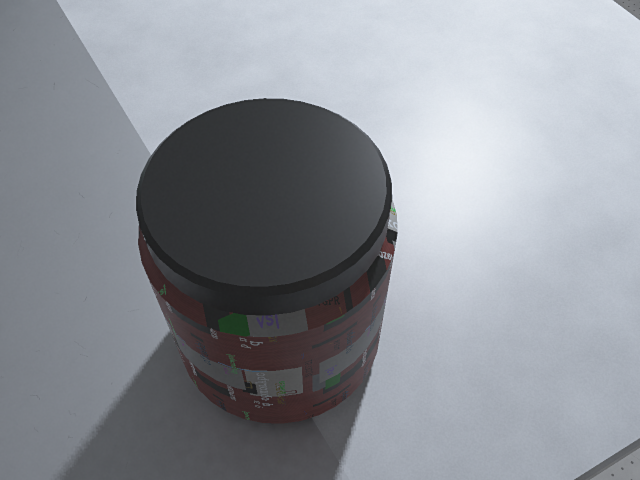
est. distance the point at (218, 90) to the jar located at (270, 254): 8 in
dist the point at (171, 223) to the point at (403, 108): 8 in
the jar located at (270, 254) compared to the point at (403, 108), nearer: The jar located at (270, 254)
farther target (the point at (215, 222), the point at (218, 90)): The point at (218, 90)
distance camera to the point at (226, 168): 8 in
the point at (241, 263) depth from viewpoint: 7 in
